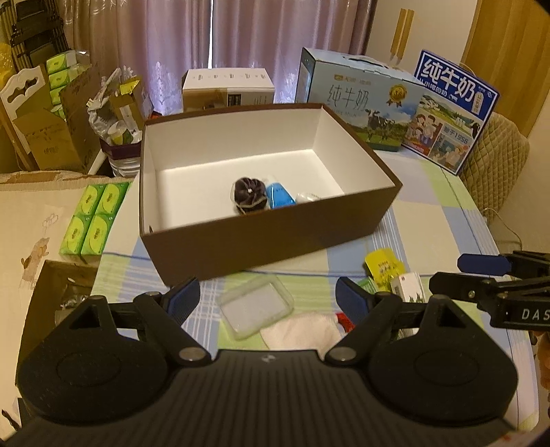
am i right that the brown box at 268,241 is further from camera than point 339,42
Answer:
no
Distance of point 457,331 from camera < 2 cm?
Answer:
no
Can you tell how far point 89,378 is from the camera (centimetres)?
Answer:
~4.1 cm
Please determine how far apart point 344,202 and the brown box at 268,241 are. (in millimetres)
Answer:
~105 mm
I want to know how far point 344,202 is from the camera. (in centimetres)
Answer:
~30.4 cm
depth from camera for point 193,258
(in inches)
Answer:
~11.2 in
